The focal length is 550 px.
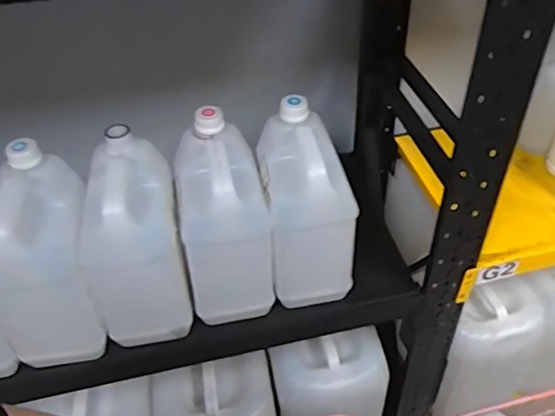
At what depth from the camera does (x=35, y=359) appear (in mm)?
827

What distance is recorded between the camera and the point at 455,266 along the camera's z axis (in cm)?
90.8

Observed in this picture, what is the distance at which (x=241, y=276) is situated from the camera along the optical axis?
0.802 m

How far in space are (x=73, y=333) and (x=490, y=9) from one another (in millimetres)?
693

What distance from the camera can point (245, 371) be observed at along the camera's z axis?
3.521 feet

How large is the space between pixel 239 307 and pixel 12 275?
32.0 cm

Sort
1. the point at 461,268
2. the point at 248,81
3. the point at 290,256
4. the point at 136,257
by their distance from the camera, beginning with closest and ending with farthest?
1. the point at 136,257
2. the point at 290,256
3. the point at 461,268
4. the point at 248,81

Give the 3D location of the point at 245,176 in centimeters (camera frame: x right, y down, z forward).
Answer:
(-4.4, -4.3, 77.0)

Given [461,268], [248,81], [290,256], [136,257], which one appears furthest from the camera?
[248,81]

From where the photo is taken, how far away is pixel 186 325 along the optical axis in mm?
846

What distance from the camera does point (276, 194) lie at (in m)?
0.786

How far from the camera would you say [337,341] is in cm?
110.1

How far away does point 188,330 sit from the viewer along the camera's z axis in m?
0.857

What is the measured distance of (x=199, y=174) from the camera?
0.770 meters

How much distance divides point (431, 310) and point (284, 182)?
1.268 feet

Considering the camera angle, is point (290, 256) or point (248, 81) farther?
point (248, 81)

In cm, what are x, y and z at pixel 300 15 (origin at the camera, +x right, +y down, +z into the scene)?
(4.1, -34.4, 98.2)

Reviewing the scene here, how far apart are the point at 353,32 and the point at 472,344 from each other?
674 millimetres

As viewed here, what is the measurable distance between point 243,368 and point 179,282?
0.371 m

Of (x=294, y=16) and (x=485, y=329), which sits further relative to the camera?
(x=485, y=329)

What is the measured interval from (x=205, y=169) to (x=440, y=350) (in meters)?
0.643

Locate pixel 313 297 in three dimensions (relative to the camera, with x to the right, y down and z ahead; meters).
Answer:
(0.058, 0.143, 0.882)

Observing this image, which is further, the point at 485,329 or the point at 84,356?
the point at 485,329
